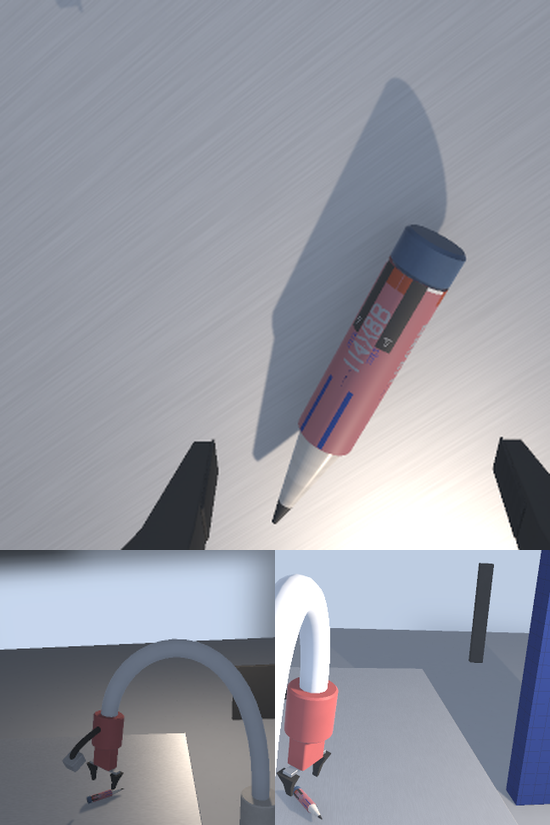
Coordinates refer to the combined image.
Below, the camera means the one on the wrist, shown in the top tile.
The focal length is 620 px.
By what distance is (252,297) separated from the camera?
166mm

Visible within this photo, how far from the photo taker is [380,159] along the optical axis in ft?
0.497

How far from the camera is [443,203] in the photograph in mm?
156

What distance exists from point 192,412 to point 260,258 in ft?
0.169

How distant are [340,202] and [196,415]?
75mm

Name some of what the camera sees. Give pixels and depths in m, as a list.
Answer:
- marker (370, 357): 0.155 m

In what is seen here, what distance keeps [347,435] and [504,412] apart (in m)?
0.053

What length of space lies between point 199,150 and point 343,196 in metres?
0.037

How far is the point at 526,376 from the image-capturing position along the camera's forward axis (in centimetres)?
17.7

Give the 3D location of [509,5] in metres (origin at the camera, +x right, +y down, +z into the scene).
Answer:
(0.053, -0.061, 0.138)

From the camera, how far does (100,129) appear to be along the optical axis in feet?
0.487

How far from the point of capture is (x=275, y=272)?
0.536 feet

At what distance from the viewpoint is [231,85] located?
14.5 centimetres

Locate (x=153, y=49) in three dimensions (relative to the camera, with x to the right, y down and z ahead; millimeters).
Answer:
(-27, -51, 142)

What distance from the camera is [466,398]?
18.0 centimetres
